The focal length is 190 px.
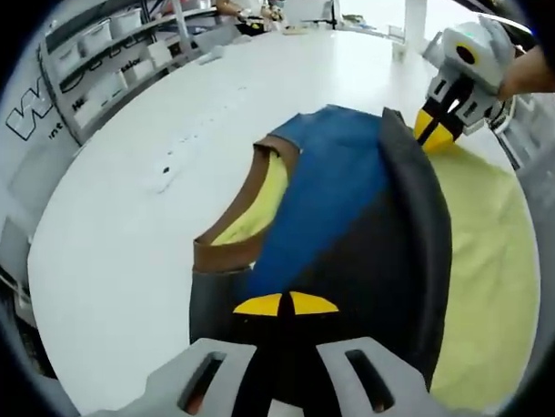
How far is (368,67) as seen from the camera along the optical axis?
1.212 ft

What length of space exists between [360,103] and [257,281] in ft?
0.946

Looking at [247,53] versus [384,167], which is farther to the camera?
[247,53]

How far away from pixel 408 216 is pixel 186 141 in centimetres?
27.7

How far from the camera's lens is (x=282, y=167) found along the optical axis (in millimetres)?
176

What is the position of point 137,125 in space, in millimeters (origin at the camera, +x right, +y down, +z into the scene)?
(-325, -190, 329)

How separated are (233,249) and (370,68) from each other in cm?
53.5

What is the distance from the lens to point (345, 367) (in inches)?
1.66

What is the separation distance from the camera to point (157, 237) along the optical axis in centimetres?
16.1

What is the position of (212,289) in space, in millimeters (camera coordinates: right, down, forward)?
(-47, 57, 125)

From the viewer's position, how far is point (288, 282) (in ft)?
0.397

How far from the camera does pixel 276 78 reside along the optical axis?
0.336 m

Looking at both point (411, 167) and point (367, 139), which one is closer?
point (411, 167)

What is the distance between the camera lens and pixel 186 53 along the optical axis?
150.9 centimetres

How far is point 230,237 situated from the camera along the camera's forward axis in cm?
14.4

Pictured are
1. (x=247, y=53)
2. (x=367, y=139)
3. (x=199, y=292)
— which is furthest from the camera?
(x=247, y=53)

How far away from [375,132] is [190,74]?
0.643m

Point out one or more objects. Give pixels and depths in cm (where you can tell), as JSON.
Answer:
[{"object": "garment", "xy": [353, 216], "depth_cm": 14.2}, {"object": "yellow template", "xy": [485, 261]}, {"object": "white table", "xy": [126, 252], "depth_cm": 15.5}]
